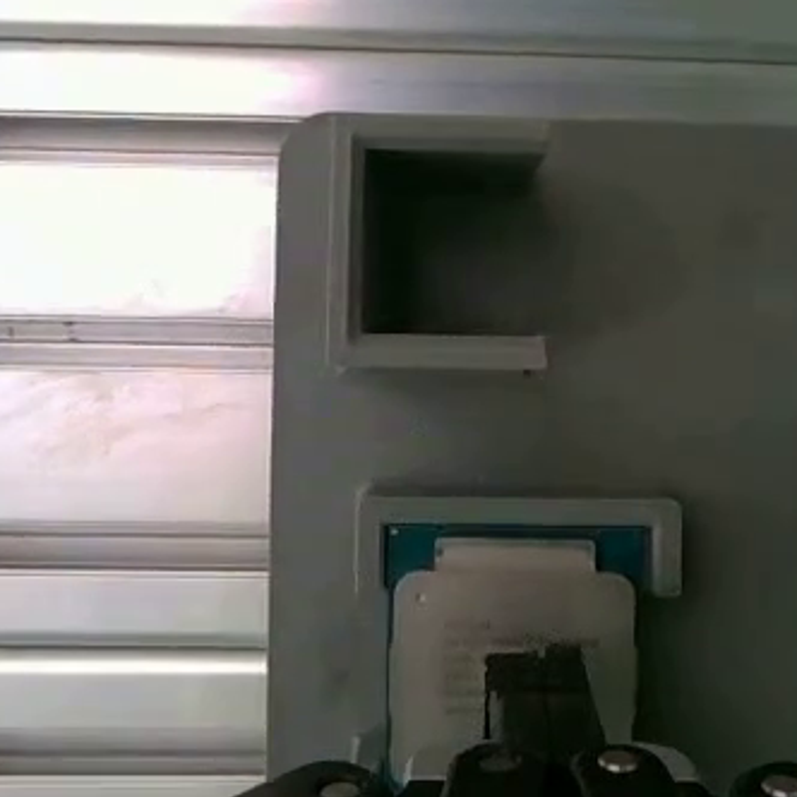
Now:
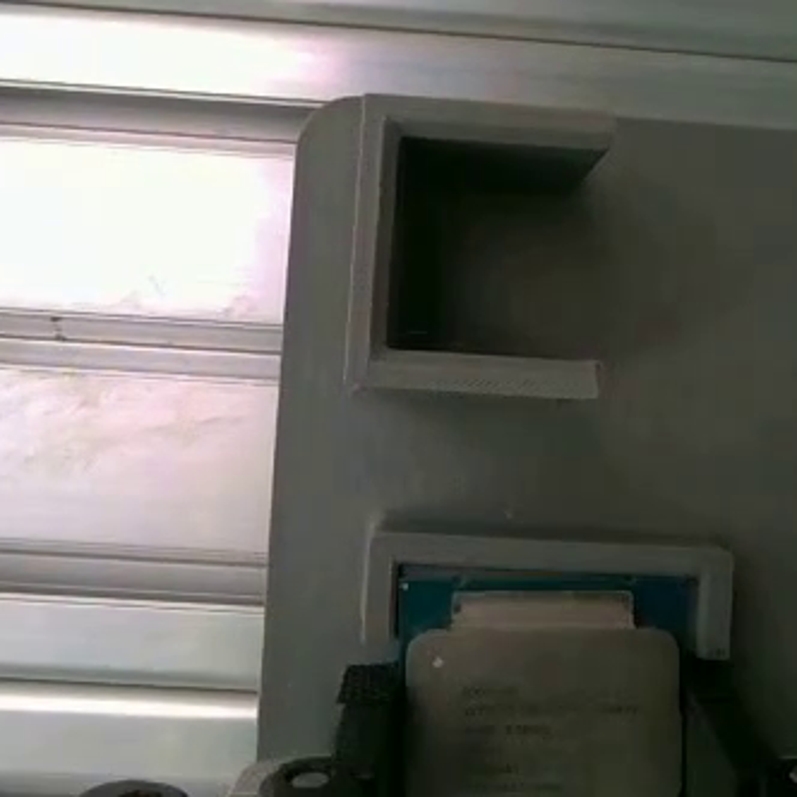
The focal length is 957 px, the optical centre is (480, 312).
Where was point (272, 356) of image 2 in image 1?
[265, 347]
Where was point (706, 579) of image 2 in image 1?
[658, 527]
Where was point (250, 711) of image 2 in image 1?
[260, 666]
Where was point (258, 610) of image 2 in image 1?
[262, 575]
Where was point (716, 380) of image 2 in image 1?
[663, 351]
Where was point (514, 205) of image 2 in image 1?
[476, 202]
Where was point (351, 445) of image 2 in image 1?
[340, 423]
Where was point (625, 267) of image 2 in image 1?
[577, 254]
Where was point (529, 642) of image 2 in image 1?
[502, 586]
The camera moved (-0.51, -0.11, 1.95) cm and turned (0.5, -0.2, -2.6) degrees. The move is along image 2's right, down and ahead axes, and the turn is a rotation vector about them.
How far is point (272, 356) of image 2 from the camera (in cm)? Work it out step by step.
Match in image 1: (265, 347)
Lens distortion: small
Without the rotation = (265, 347) rotated by (-0.5, 0.2, 2.6) degrees = (267, 346)
Shift in y = 346 − 356 = -10 px
Pixels from centre = 346 − 312 = 34 px
Depth = (focal length × move down − pixels from centre × move ahead) ÷ shift = (957 × (-0.11) − 34 × 1.95) ÷ (-10) = (-105.27 − 66.3) ÷ (-10) = -171.57 ÷ (-10) = 17.2 cm
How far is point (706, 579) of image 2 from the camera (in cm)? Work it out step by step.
Match in image 1: (658, 527)
Lens distortion: small
Without the rotation = (658, 527) rotated by (-0.5, 0.2, 2.6) degrees = (652, 544)
Shift in x = 652 − 706 = -54 px
Pixels from centre = 652 − 480 = 172 px
Depth = (focal length × move right − pixels from centre × move ahead) ÷ shift = (957 × (-0.51) − 172 × 1.95) ÷ (-54) = (-488.07 − 335.4) ÷ (-54) = -823.47 ÷ (-54) = 15.2 cm
